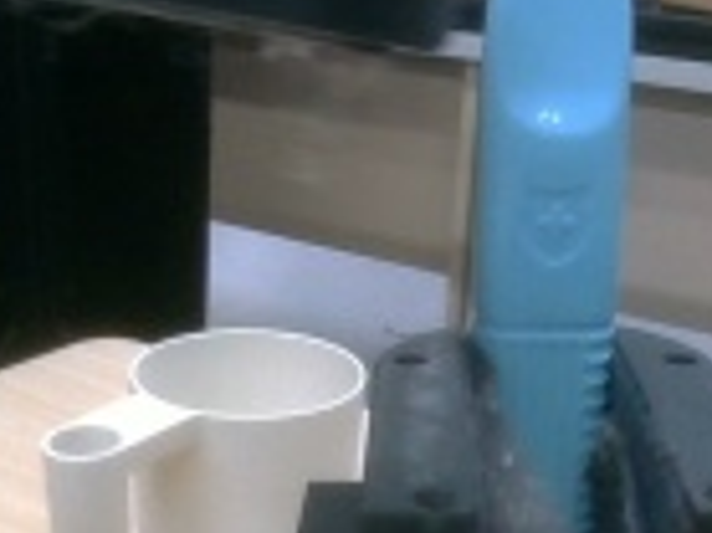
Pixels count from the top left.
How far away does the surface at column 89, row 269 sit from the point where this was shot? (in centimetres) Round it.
That's 149 cm.
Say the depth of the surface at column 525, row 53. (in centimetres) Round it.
Estimated at 8 cm.
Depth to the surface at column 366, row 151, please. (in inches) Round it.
71 in.
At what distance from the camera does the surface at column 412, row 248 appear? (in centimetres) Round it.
Roughly 182 cm from the viewpoint.
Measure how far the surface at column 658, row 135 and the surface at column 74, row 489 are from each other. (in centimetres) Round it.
Around 143 cm, point to point.
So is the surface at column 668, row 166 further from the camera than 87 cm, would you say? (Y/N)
Y.
